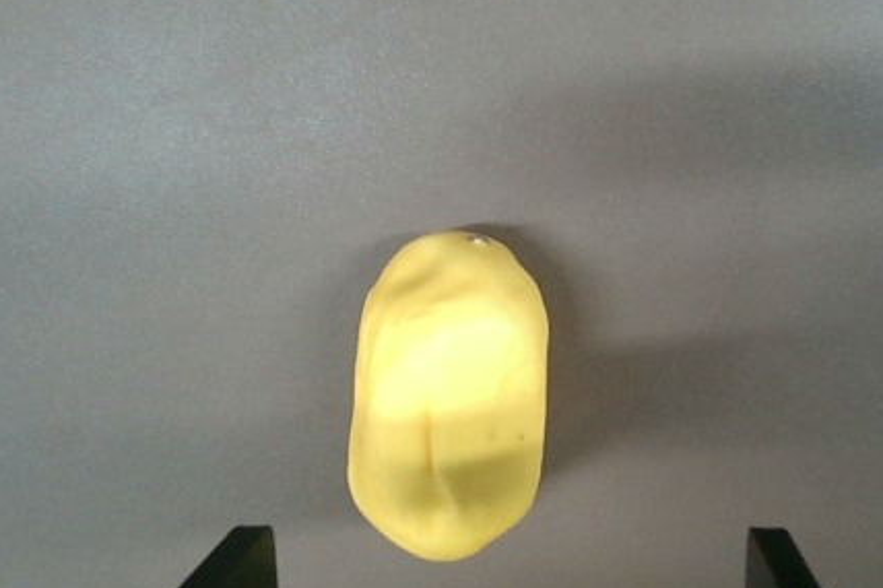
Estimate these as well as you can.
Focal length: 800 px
**Question:** Compute the depth of the potato in camera coordinates. Give it in mm.
**Answer:** 196 mm

**Question:** The potato less wide than 30 mm? Yes or no?
**Answer:** no

**Question:** I'm curious how long the potato is. Give it in mm.
**Answer:** 84 mm

